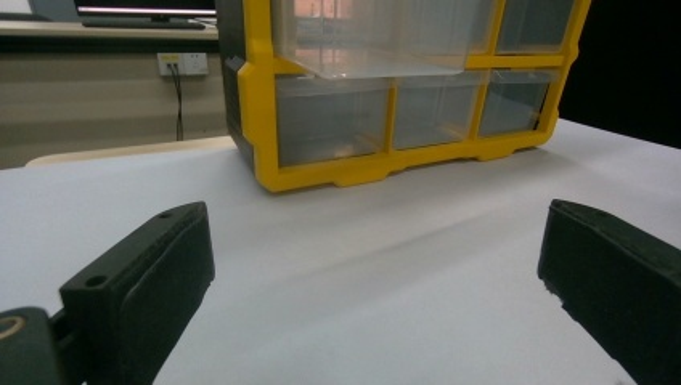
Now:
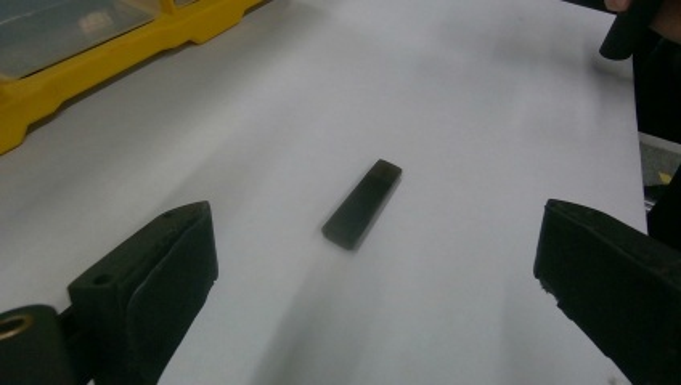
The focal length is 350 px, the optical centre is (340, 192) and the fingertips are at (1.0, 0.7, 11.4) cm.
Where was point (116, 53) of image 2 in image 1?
[439, 151]
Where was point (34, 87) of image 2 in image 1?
[401, 155]
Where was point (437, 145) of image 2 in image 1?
out of view
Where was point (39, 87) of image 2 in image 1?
[402, 156]
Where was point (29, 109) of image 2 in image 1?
[394, 164]
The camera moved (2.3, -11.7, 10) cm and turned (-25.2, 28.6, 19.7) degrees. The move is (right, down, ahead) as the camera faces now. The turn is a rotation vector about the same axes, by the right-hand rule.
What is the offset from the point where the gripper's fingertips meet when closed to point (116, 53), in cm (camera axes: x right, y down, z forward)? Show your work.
Same point in image 1: (439, 151)
Lens distortion: small
Corrected for the turn = (439, 151) rotated by (25.2, -28.6, -19.7) degrees = (208, -31)
Parallax in x = 208 - 116 = 92 px
Pixels from centre = 208 - 340 = -132 px
Depth = (focal length · move right - pixels from centre · move ahead) / parallax = (350 · 2.3 - (-132) · 10) / 92 = (805 - (-1320)) / 92 = 2125 / 92 = 23.1 cm
Right of the camera ≈ -15.0 cm
Down from the camera ≈ -9.3 cm
Offset = (right, down, depth) - fingertips = (-15.0, -9.3, 23.1) - (1.0, 0.7, 11.4) = (-16.0, -10.0, 11.7) cm
Would the fingertips close on that exact spot? no
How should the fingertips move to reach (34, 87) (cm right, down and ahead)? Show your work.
Same point in image 1: (401, 155)
Lens distortion: small
Corrected for the turn = (401, 155) rotated by (25.2, -28.6, -19.7) degrees = (164, -17)
Parallax in x = 164 - 34 = 130 px
Pixels from centre = 164 - 340 = -176 px
Depth = (focal length · move right - pixels from centre · move ahead) / parallax = (350 · 2.3 - (-176) · 10) / 130 = (805 - (-1760)) / 130 = 2565 / 130 = 19.7 cm
Right of the camera ≈ -17.4 cm
Down from the camera ≈ -6.0 cm
Offset = (right, down, depth) - fingertips = (-17.4, -6.0, 19.7) - (1.0, 0.7, 11.4) = (-18.4, -6.7, 8.3) cm
Would the fingertips close on that exact spot? no
